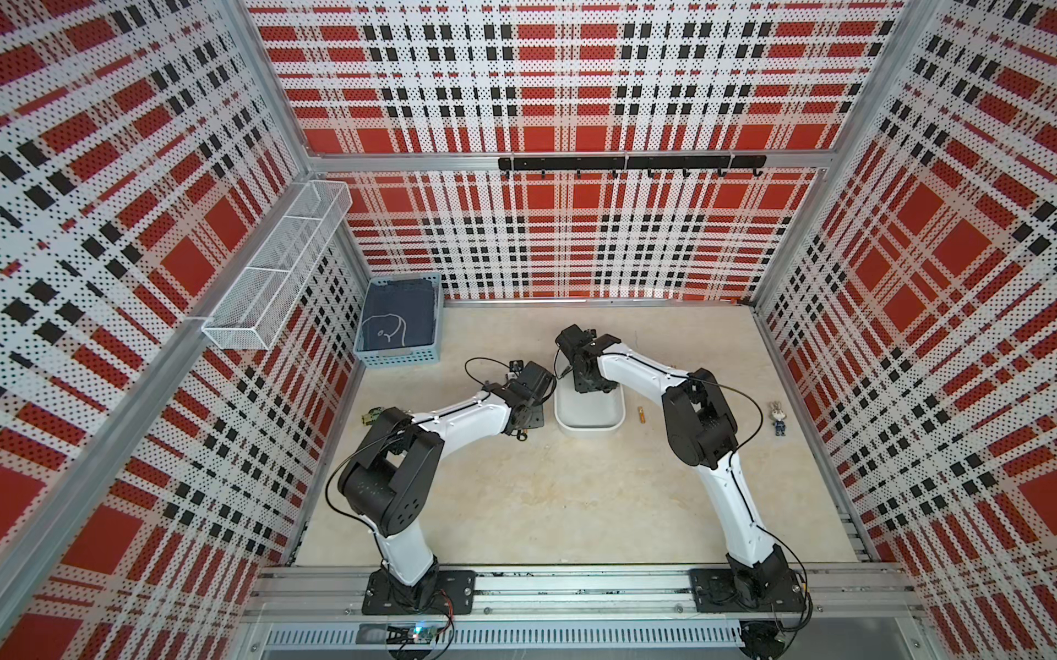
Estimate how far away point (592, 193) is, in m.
1.01
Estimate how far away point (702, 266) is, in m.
1.20
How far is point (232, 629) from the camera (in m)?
0.71
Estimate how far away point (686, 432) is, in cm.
59.2
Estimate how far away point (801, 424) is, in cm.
100.0
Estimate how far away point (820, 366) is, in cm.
100.3
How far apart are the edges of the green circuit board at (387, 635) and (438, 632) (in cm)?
11.5
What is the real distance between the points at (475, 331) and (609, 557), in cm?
66.7
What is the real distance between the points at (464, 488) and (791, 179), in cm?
105.7
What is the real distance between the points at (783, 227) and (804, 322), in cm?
26.0
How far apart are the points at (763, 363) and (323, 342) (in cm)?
114.9
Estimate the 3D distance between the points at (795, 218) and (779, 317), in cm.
28.7
